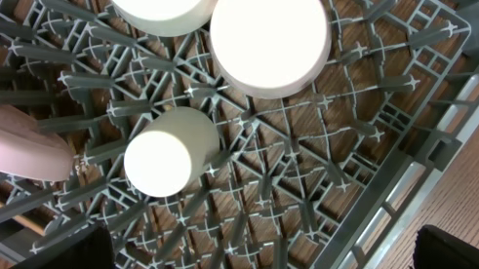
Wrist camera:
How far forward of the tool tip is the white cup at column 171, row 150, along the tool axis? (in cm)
15.3
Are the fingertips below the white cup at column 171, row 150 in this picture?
Yes
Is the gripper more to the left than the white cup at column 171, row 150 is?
No
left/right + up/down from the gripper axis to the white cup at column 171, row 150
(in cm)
7.5 left and 5.4 down
